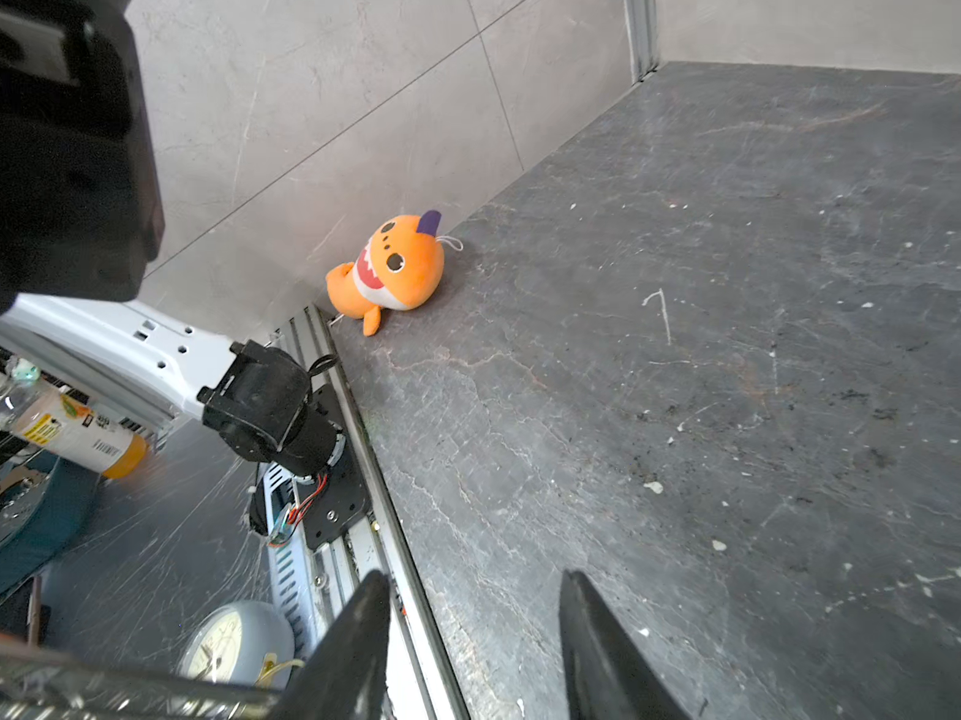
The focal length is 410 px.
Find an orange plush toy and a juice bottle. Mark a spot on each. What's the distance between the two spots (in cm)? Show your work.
Orange plush toy: pixel (392, 277), depth: about 51.5 cm
Juice bottle: pixel (29, 409), depth: about 53.7 cm
Gap in the image plane: about 50.2 cm
Depth gap = 53.7 - 51.5 = 2.2 cm
Distance = sqrt(gap in the image plane^2 + depth gap^2) = sqrt(50.2^2 + 2.2^2) = 50.2 cm
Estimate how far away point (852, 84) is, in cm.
47.8
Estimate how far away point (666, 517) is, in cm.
29.5
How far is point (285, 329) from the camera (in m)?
0.693
